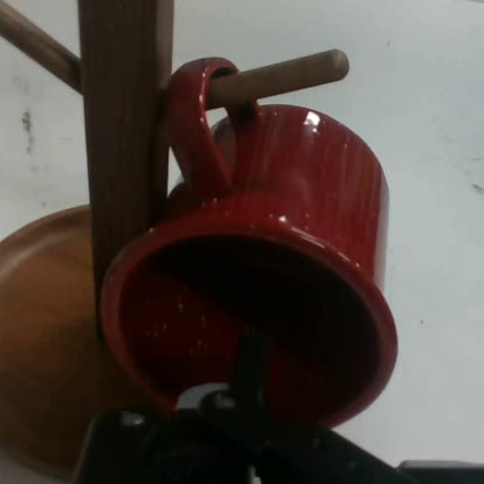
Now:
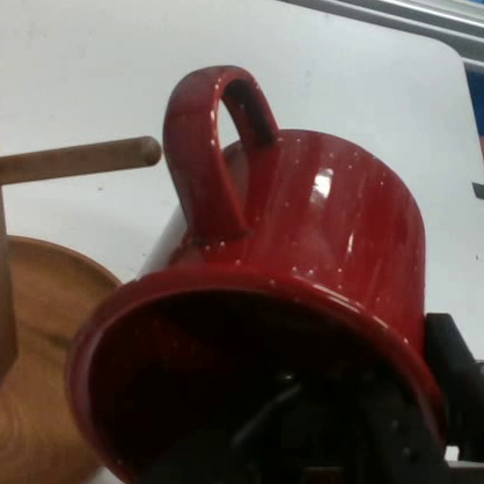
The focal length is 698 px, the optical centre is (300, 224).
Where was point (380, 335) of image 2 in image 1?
moved
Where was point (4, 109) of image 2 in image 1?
hidden
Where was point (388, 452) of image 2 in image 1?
on the gripper
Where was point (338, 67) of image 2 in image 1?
[416, 37]
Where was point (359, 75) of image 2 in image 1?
[438, 44]
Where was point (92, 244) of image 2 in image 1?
hidden
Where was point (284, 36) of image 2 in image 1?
[358, 11]
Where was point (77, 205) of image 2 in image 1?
hidden
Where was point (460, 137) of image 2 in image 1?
out of view
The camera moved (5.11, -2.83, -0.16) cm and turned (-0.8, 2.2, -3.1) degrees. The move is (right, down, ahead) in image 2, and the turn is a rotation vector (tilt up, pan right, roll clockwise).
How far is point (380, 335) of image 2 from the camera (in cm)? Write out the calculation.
Match in image 1: it moved, so can't triangulate
Depth ≈ 13.3 cm
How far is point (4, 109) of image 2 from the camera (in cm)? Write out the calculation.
Match in image 1: hidden, so can't triangulate
Depth ≈ 46.5 cm
